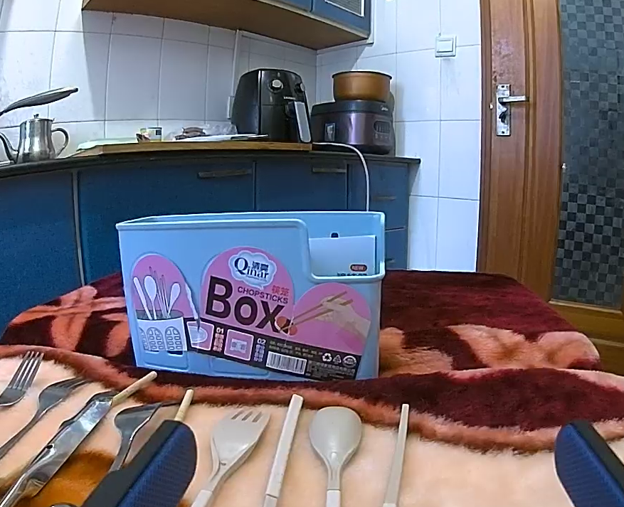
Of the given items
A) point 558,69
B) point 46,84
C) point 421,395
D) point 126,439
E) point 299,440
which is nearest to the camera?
point 126,439

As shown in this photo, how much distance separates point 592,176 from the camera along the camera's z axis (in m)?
1.160

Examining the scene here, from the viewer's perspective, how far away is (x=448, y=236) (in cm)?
158.2

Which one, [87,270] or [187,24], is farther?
[187,24]

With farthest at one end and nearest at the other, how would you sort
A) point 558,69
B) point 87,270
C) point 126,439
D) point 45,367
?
point 558,69 > point 87,270 > point 45,367 > point 126,439

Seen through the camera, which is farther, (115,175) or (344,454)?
(115,175)

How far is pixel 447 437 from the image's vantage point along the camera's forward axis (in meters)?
0.203

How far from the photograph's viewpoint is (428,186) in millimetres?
1612

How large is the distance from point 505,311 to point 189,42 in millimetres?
1446

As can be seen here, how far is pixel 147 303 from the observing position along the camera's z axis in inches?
11.57

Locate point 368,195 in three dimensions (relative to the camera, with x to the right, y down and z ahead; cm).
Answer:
(18.5, -19.6, 144.5)

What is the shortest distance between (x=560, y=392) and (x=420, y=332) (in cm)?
13.6

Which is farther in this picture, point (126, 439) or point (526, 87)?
point (526, 87)

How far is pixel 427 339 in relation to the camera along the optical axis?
337 millimetres

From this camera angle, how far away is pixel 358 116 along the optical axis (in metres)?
1.509

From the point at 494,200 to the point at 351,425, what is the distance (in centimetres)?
131.1

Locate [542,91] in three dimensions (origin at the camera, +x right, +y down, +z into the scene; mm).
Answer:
(718, -546, 1199)

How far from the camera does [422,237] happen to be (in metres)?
1.659

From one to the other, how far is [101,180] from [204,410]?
698 millimetres

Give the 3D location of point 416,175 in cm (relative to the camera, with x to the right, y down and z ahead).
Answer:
(39.7, -30.8, 163.9)

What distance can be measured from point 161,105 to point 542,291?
1.426m

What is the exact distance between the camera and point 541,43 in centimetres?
116.6

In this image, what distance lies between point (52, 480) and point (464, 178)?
61.31 inches
